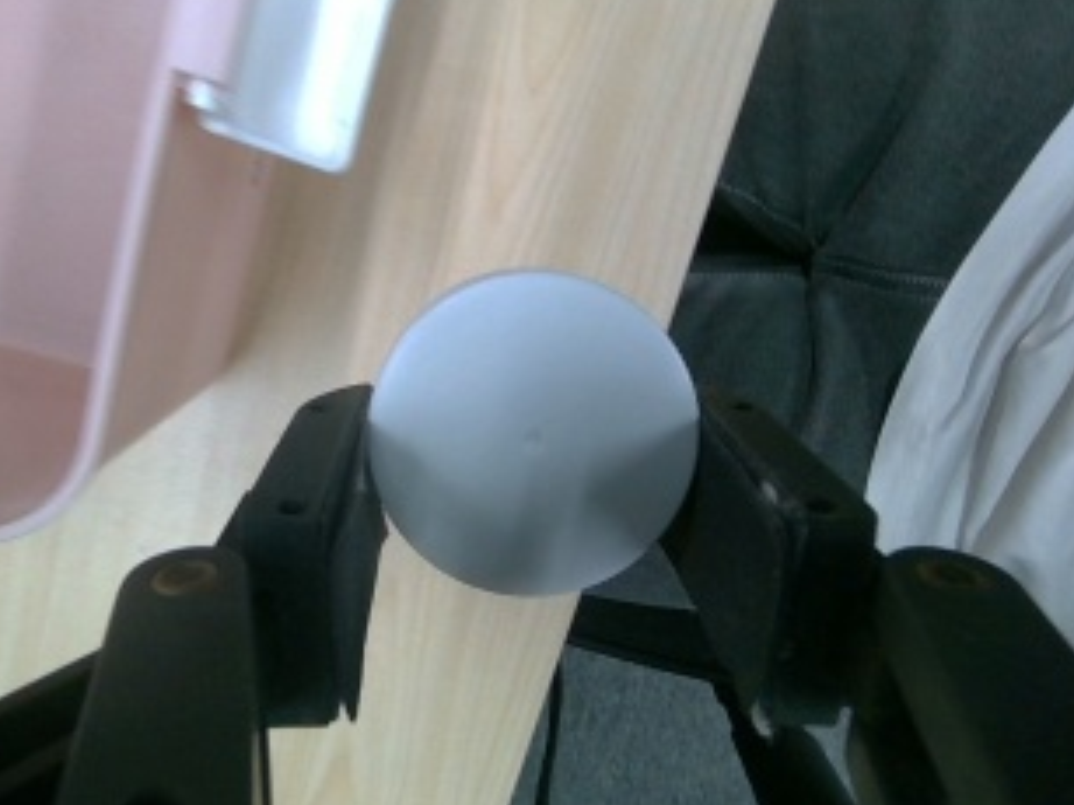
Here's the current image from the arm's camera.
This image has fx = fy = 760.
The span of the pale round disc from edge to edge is 39 mm.
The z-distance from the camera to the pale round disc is 91 mm.
